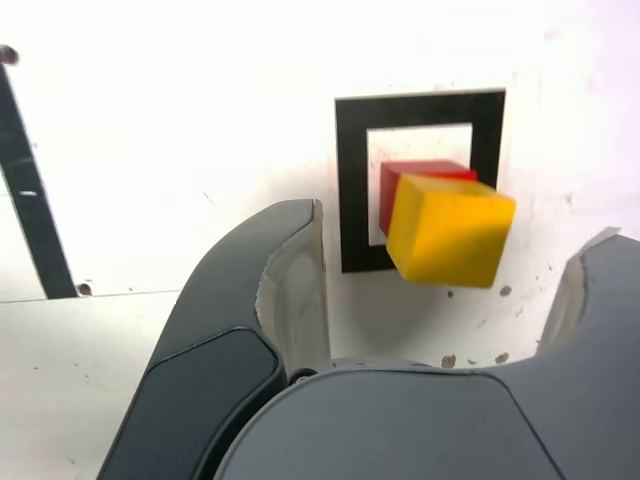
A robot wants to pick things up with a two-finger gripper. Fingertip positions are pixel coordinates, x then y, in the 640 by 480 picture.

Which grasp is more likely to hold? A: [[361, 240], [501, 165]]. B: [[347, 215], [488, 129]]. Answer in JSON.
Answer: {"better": "A", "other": "slips"}

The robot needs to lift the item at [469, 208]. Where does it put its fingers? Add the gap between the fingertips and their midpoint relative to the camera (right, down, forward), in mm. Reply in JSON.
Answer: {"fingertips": [[357, 209], [517, 198]], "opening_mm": 77, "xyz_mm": [58, -17, 185]}

